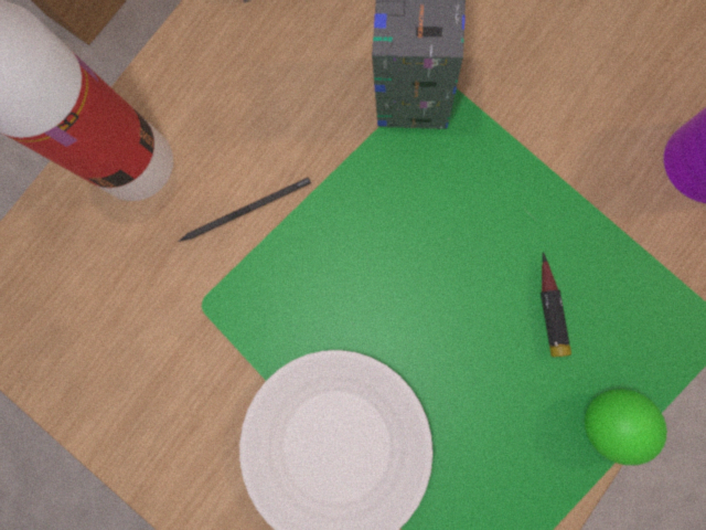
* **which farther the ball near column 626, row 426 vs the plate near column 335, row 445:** The plate
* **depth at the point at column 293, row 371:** 442 mm
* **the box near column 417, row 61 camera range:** 375 mm
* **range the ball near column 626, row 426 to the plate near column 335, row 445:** 226 mm
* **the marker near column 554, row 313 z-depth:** 432 mm
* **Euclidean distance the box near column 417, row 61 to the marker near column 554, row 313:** 231 mm
